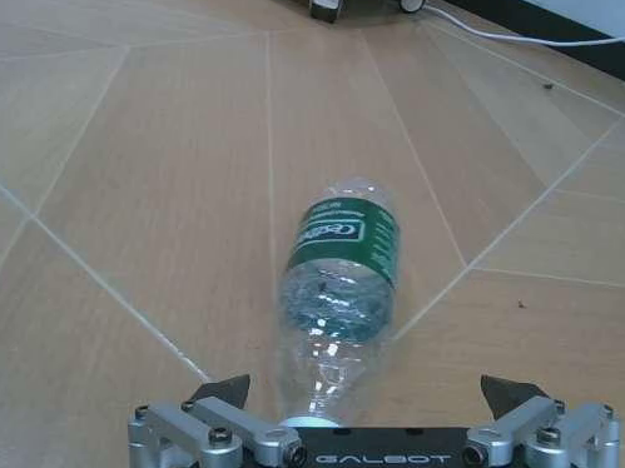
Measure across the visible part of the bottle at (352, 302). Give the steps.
Physical span ≈ 5.6 cm
Edge pixels: (279, 299), (393, 305)
Span in the image = √((393 − 279)² + (305 − 299)²) = 114 px
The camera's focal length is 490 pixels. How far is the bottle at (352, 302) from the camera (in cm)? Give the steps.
Depth = focal length × physical span / span in the image = 490 × 5.6 / 114 = 24.1 cm
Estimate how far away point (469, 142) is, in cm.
53.4
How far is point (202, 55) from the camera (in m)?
0.523
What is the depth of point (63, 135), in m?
0.354
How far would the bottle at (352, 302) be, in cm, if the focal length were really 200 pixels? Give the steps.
Depth = focal length × physical span / span in the image = 200 × 5.6 / 114 = 9.8 cm
